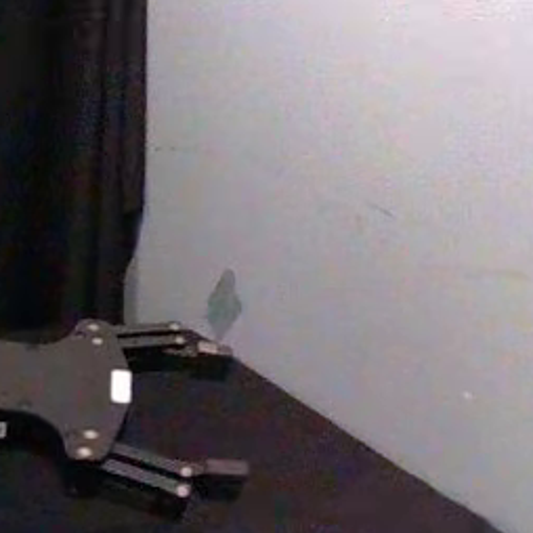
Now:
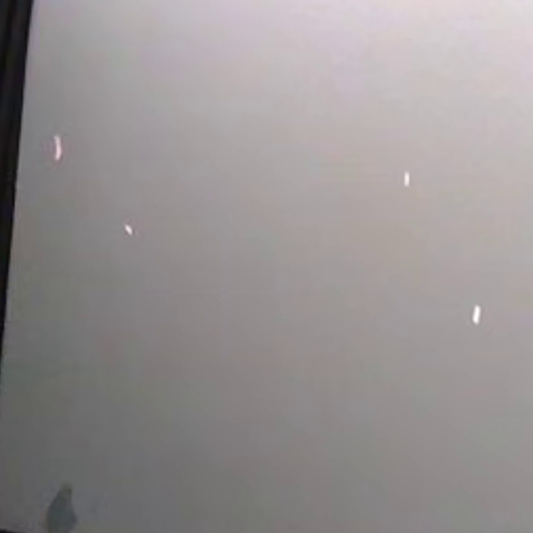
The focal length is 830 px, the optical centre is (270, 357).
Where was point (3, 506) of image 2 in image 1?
[161, 296]
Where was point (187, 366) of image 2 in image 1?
[368, 104]
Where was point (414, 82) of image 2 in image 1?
out of view
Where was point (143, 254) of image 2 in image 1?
out of view
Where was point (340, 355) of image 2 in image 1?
out of view
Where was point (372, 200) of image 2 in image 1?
out of view
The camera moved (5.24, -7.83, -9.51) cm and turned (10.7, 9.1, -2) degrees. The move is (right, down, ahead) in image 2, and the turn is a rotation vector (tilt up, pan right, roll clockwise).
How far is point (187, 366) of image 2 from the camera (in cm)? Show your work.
In image 1: (368, 104)
Lens distortion: small
Without the rotation = (368, 104) rotated by (-10.7, -9.1, 2) degrees = (240, 269)
Parallax in y = 269 − 366 = -97 px
Pixels from centre = 269 − 357 = -88 px
Depth = (focal length × move down − pixels from centre × move ahead) ÷ parallax = (830 × (-7.83) − (-88) × (-9.51)) ÷ (-97) = (-6498.9 − 836.88) ÷ (-97) = -7335.78 ÷ (-97) = 75.6 cm
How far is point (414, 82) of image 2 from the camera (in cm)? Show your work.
In image 1: out of view, so can't triangulate
Depth by eye ≈ 57.5 cm
